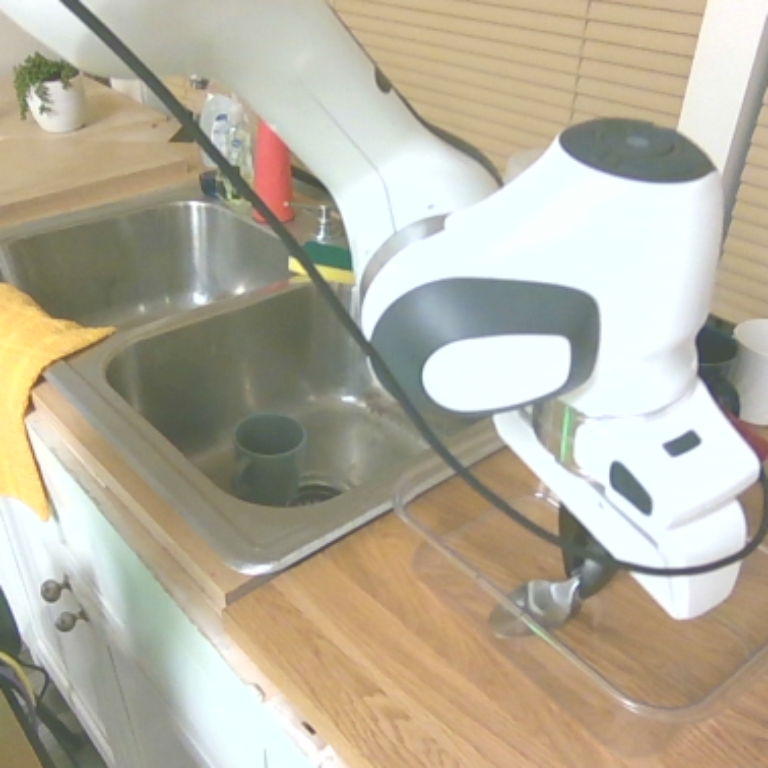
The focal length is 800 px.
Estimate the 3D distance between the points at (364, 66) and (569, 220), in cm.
13.8
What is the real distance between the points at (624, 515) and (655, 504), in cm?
6.5
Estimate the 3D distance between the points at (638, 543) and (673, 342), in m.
0.129
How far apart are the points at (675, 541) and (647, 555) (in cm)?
4.4
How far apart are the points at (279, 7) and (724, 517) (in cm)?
33.0
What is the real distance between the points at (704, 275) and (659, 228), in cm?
4.1
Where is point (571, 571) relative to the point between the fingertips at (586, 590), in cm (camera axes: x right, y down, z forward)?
-1.5, -1.6, -1.5
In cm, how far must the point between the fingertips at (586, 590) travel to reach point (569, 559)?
3.7
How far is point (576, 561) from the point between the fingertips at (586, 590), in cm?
4.1
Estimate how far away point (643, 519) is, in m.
0.424
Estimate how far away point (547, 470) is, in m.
0.527
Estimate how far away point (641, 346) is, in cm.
38.1
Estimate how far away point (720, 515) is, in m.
0.416
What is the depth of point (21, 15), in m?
0.276
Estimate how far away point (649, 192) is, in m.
0.336
